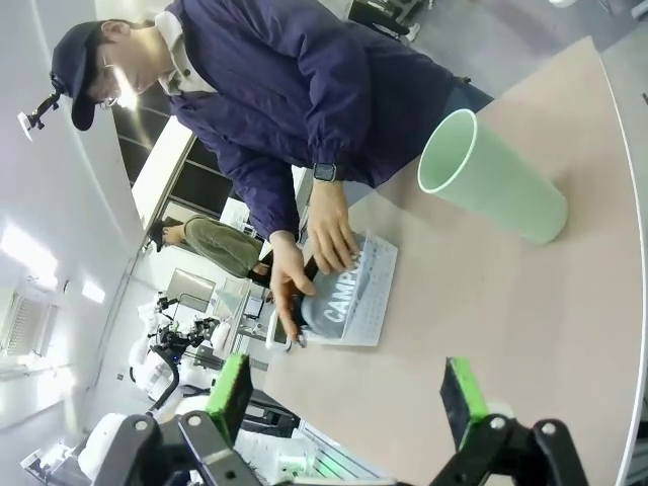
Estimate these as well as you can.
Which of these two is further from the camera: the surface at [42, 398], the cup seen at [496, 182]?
The surface at [42, 398], by depth.

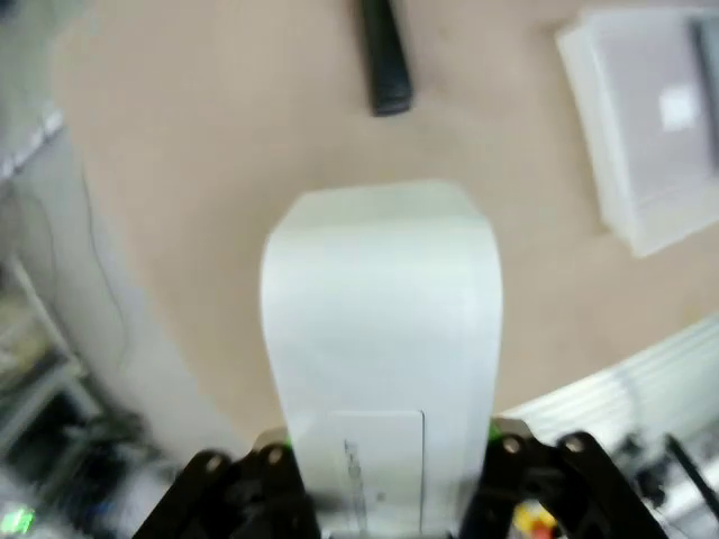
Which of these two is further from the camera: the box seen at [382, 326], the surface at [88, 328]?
The surface at [88, 328], by depth.

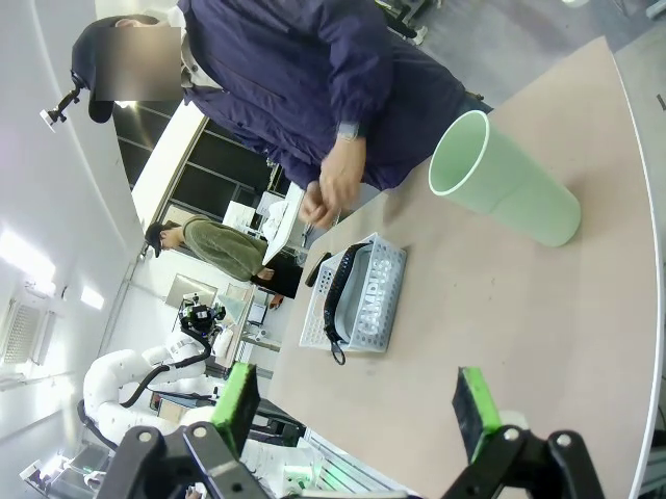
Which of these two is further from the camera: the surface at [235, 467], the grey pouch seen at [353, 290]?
The grey pouch seen at [353, 290], by depth.

